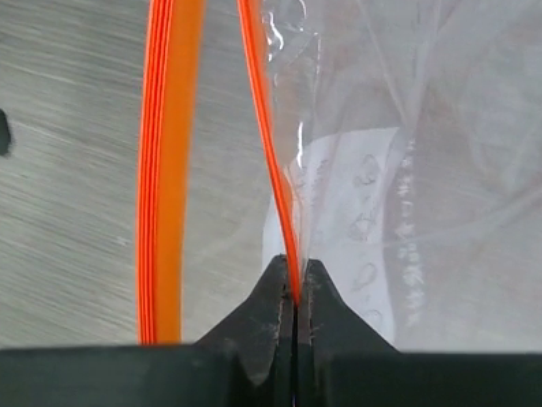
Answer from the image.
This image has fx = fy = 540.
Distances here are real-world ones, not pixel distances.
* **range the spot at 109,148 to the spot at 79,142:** 2.2 centimetres
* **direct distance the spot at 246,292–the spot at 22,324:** 16.1 centimetres
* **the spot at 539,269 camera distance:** 28.8 centimetres
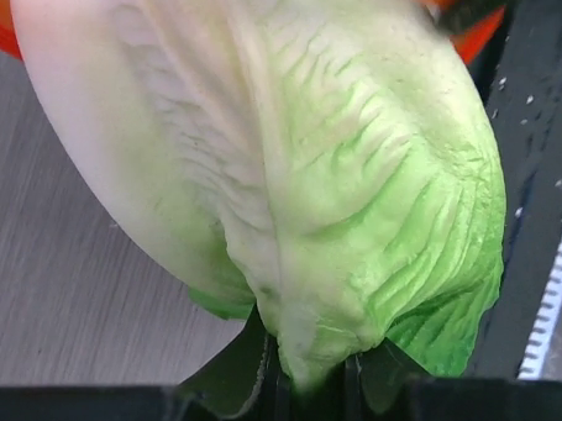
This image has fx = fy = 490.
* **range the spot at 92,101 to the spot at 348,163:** 5.0 centimetres
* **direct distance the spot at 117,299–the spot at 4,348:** 6.3 centimetres
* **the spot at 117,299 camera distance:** 28.9 centimetres
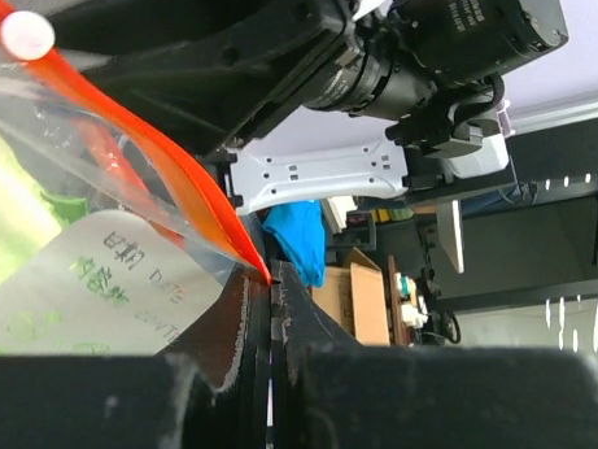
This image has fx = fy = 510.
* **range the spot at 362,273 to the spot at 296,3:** 137.8 centimetres
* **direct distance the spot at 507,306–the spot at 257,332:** 389.6 centimetres
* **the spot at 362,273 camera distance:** 153.4 centimetres
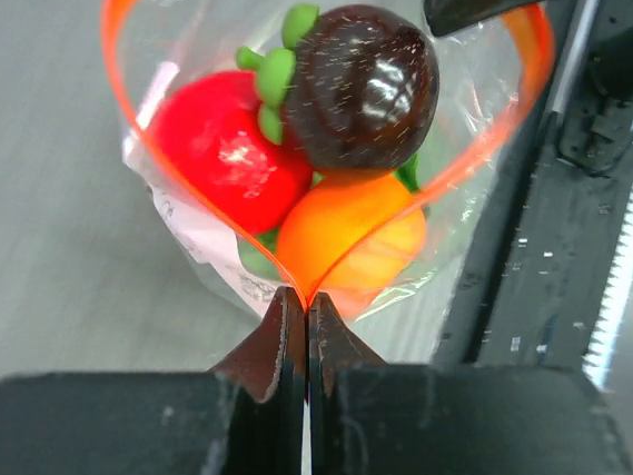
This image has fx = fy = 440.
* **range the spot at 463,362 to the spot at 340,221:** 27.0 centimetres
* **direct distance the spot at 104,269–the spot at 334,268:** 22.0 centimetres
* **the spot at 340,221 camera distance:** 18.5 centimetres
